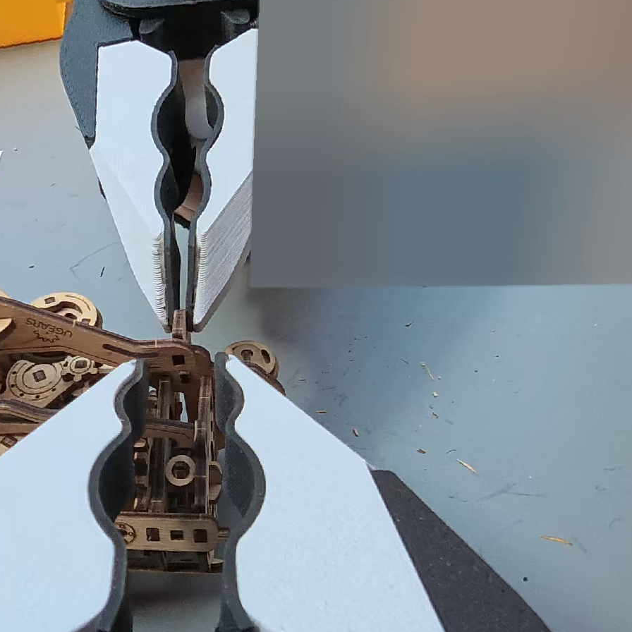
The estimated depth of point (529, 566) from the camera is 7.5 in.
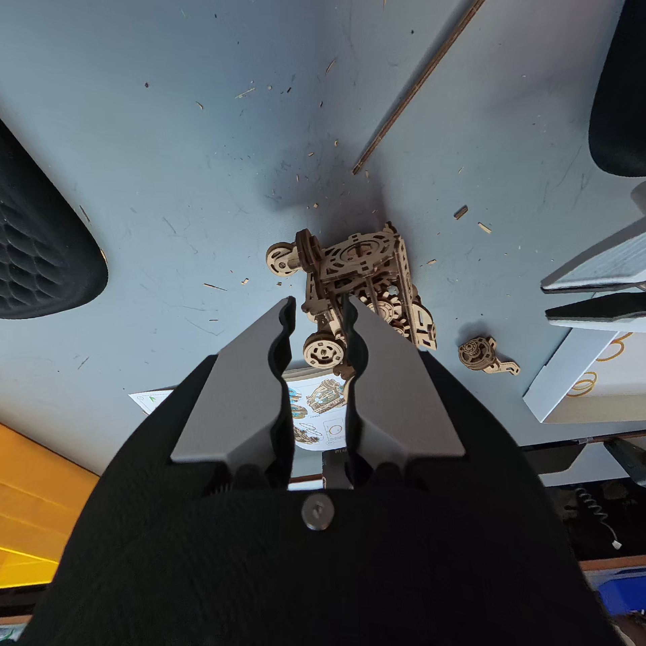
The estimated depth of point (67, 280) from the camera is 7.5 in.
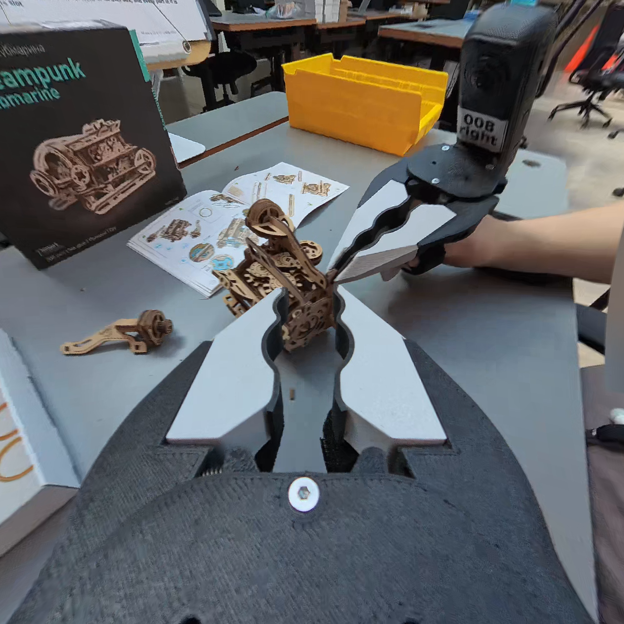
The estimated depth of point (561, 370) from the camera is 9.3 in.
